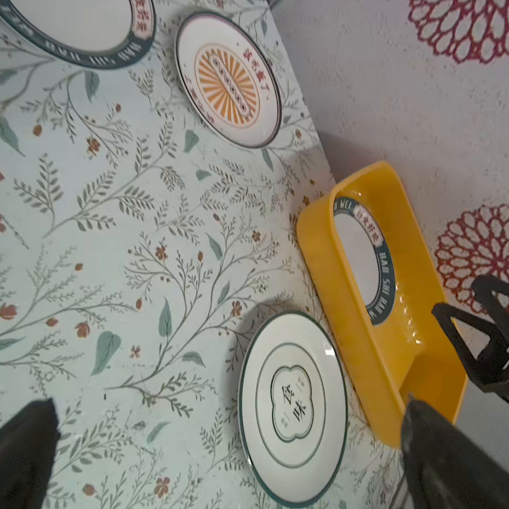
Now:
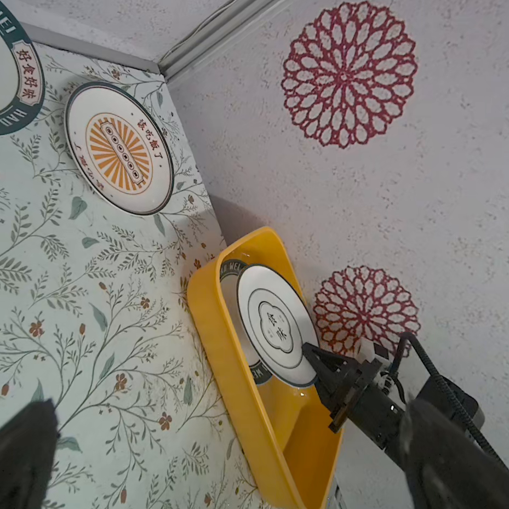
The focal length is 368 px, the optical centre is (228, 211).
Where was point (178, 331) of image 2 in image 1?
[289, 266]
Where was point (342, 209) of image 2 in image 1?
[477, 139]
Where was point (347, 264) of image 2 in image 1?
[481, 203]
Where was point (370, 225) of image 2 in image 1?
out of view
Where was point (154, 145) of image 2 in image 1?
[260, 76]
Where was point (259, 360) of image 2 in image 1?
[371, 302]
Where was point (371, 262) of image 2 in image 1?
out of view
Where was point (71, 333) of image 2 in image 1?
[191, 259]
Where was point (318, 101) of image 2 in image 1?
[454, 7]
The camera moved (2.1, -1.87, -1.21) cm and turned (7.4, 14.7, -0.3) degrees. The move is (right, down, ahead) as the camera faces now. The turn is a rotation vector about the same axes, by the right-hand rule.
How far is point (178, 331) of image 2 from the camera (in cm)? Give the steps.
In image 1: (289, 266)
Lens distortion: small, but non-square pixels can throw off triangulation
Depth: about 48.6 cm
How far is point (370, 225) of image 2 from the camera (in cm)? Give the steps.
In image 1: out of view, so can't triangulate
Depth: about 60.8 cm
